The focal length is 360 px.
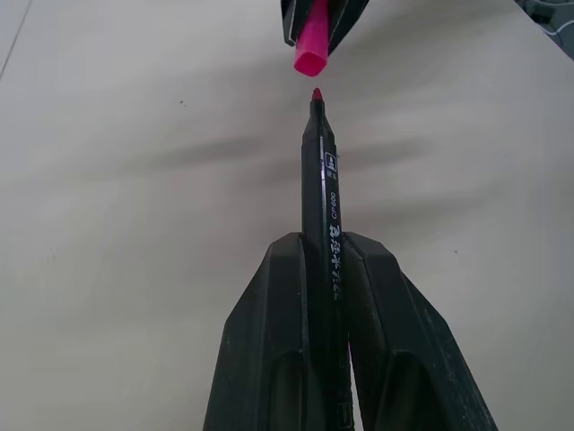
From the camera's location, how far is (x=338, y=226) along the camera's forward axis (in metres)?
0.094

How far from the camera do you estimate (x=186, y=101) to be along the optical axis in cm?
23.3

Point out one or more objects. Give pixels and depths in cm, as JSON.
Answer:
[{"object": "thin black marker", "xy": [321, 193], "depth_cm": 9.5}]

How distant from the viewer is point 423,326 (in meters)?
0.062

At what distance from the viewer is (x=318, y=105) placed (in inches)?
4.39

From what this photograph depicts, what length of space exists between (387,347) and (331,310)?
0.023 meters

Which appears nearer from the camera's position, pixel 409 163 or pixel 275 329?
pixel 275 329

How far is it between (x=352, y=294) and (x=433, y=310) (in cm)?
1.7

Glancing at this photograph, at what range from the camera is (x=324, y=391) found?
0.249 ft

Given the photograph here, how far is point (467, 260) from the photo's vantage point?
0.164 m

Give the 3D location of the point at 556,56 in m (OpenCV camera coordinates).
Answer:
(0.180, -0.108, 0.233)

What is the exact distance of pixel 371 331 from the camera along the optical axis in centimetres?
6.3

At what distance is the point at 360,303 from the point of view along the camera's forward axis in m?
0.070

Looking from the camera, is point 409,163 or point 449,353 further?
point 409,163

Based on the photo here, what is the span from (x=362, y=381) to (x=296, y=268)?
0.084 feet

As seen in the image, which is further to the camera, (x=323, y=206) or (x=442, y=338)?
(x=323, y=206)

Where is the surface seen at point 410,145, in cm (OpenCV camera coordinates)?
(6.9, -4.0, 19.8)

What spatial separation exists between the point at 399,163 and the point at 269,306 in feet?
0.492
